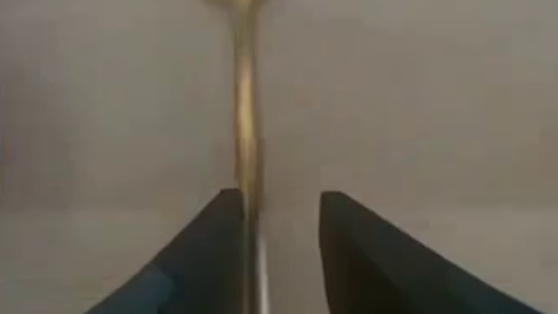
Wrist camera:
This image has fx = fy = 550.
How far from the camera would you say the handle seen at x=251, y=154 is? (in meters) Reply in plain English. The depth at the handle seen at x=251, y=154 is 0.136 metres.
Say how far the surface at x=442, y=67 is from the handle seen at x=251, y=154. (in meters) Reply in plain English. The real-world distance between the surface at x=442, y=67 and the handle seen at x=251, y=154 is approximately 0.053 metres.
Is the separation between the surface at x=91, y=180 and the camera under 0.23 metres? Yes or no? Yes.
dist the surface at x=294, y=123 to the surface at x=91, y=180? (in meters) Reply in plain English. A straight line from the surface at x=294, y=123 to the surface at x=91, y=180 would be 0.052 metres long.
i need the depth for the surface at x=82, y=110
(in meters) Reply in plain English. From the lens, the surface at x=82, y=110 is about 0.135 metres away.
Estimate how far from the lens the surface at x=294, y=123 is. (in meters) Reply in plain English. The z-distance from the camera to the surface at x=294, y=123 is 0.139 metres.
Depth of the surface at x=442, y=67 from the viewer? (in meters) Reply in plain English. Measured from the camera, the surface at x=442, y=67 is 0.143 metres away.
